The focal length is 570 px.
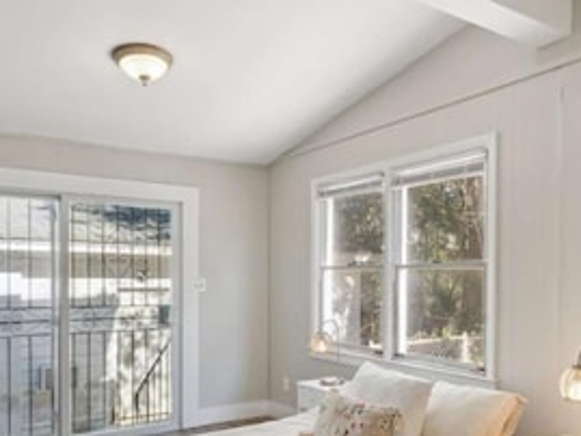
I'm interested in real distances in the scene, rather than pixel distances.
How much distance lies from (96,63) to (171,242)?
196cm

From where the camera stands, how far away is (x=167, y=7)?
3.43 metres

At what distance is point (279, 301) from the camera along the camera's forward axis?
5.61 m

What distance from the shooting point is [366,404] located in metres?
2.87

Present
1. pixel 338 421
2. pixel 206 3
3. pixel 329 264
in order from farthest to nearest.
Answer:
pixel 329 264 > pixel 206 3 > pixel 338 421

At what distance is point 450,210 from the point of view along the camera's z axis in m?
3.71

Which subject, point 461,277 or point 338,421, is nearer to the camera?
point 338,421

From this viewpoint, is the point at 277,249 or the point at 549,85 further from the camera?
the point at 277,249

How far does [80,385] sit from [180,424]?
2.99ft

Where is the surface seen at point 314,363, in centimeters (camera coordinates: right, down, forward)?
(24, 130, 501)

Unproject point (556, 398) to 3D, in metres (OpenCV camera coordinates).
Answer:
(1.42, 0.96, 2.81)

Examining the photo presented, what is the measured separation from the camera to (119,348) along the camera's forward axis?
17.3ft

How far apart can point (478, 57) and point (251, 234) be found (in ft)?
9.84

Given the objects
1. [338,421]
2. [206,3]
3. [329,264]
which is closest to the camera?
[338,421]

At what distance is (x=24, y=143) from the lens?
499 cm

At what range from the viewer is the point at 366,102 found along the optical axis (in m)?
4.55

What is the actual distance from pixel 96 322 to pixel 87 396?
2.04 ft

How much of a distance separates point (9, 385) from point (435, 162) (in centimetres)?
373

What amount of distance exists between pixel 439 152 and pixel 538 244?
1.01 metres

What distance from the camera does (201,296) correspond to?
5.52 metres

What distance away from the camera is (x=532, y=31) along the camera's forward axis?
2928 mm

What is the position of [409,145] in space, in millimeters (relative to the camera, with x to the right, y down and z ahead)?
(865, -499, 4038)

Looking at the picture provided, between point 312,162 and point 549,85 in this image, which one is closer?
point 549,85
